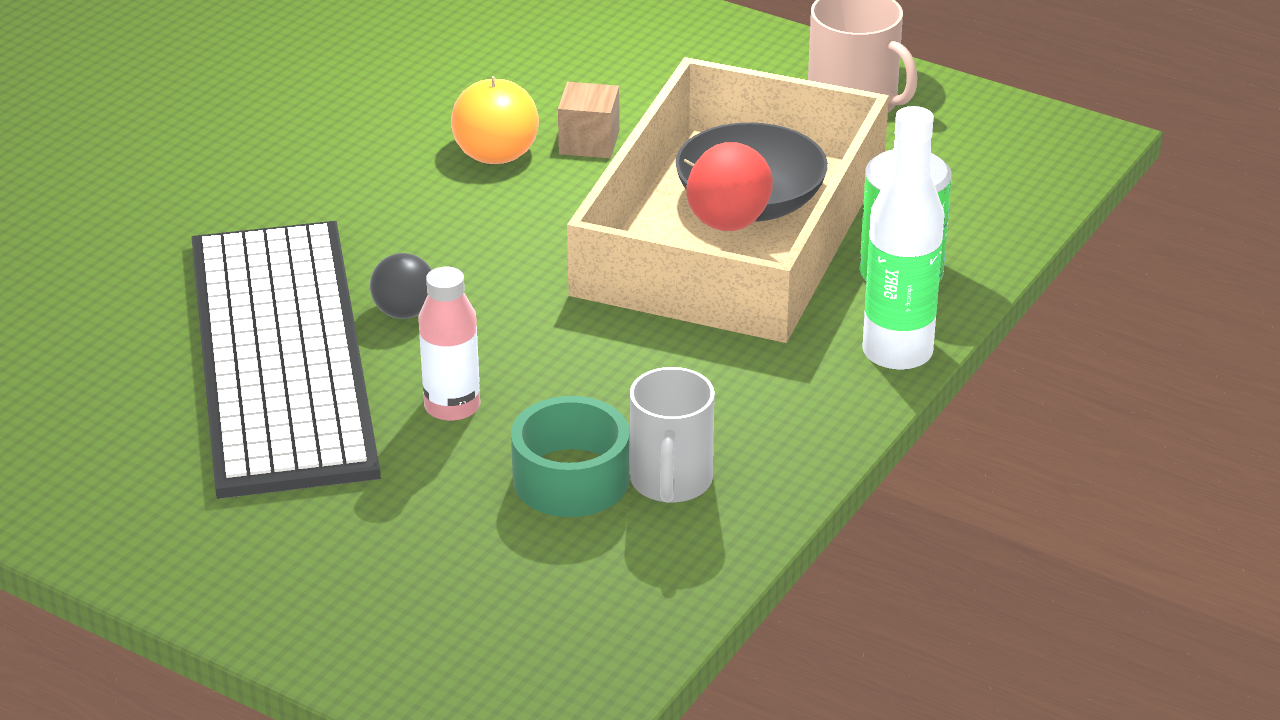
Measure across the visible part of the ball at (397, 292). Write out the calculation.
Actual size ~ 5.5 cm
Opposite edges: (394, 317), (404, 253)
Size in the image = sqrt((404 - 394)**2 + (317 - 253)**2) = 65 px
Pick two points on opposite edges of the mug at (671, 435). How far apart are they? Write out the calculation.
Actual size ~ 6.5 cm
Opposite edges: (630, 435), (713, 435)
Size in the image = 713 - 630 = 83 px
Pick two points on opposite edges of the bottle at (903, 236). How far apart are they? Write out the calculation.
Actual size ~ 5.9 cm
Opposite edges: (869, 235), (942, 239)
Size in the image = sqrt((942 - 869)**2 + (239 - 235)**2) = 73 px
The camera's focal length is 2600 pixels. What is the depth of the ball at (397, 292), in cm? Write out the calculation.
Depth = focal length * actual size / size in the image = 2600 * 5.5 / 65 = 220.0 cm
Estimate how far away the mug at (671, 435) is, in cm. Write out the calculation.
Depth = focal length * actual size / size in the image = 2600 * 6.5 / 83 = 203.6 cm
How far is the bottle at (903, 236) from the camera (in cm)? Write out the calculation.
Depth = focal length * actual size / size in the image = 2600 * 5.9 / 73 = 210.1 cm
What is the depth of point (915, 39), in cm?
441.5
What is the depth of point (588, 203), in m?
2.25
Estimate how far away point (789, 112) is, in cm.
243.5
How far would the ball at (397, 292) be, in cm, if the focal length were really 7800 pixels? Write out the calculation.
Depth = focal length * actual size / size in the image = 7800 * 5.5 / 65 = 660.0 cm
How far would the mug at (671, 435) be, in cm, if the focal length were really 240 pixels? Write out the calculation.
Depth = focal length * actual size / size in the image = 240 * 6.5 / 83 = 18.8 cm
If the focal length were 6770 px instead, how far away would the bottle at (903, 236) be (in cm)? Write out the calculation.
Depth = focal length * actual size / size in the image = 6770 * 5.9 / 73 = 547.2 cm
